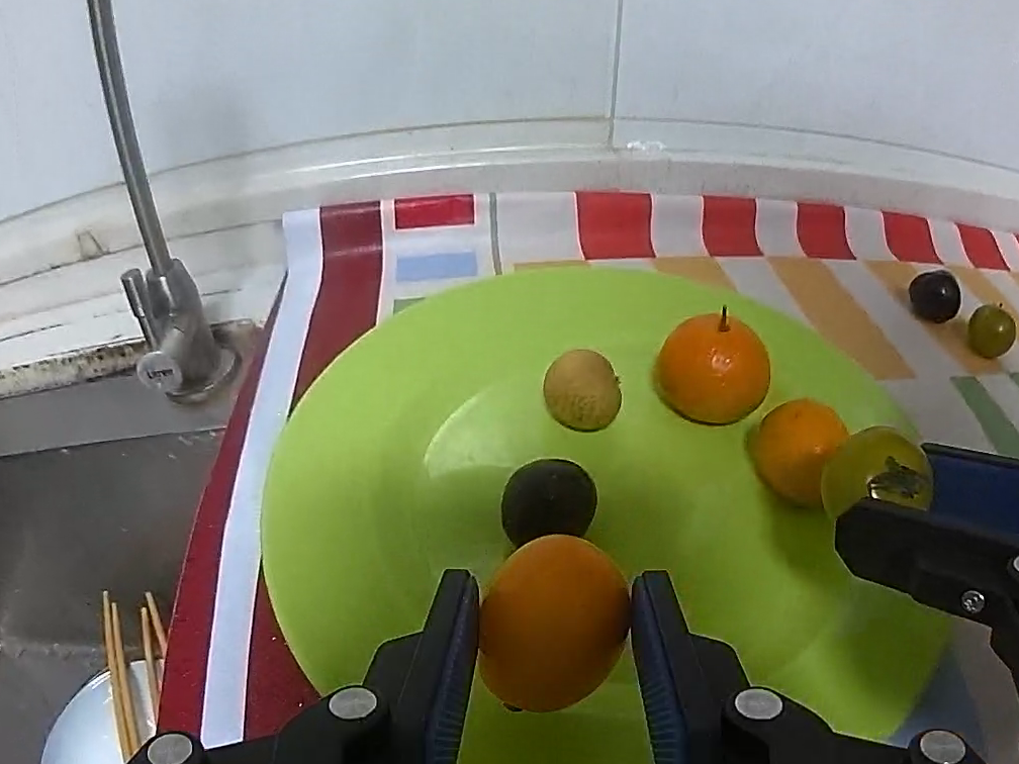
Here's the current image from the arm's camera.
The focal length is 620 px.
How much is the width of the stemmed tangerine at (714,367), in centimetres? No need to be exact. Around 4 cm.
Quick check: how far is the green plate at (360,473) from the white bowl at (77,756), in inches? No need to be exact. Around 6 in.
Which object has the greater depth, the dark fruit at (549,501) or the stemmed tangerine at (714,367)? The stemmed tangerine.
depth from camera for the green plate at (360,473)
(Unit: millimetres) Around 189 mm.
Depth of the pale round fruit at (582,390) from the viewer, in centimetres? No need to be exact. Around 20 cm.
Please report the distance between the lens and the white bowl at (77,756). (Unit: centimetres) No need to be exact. Around 14 cm.
